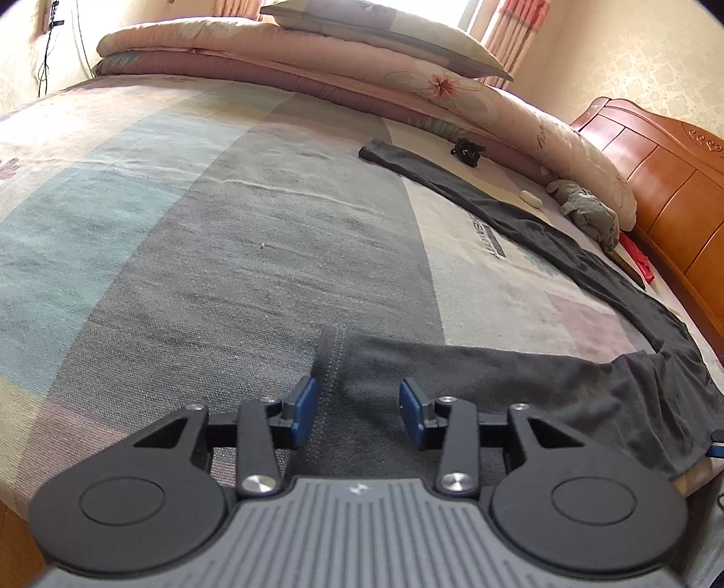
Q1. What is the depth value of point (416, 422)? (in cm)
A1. Around 11.2 centimeters.

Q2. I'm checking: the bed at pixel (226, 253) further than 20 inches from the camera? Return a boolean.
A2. False

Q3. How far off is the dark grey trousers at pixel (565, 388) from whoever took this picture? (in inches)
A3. Around 9.2 inches.

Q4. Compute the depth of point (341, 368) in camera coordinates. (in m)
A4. Around 0.193 meters.

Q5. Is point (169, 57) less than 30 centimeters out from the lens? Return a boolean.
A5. False

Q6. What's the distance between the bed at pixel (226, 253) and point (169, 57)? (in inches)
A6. Around 34.3 inches.

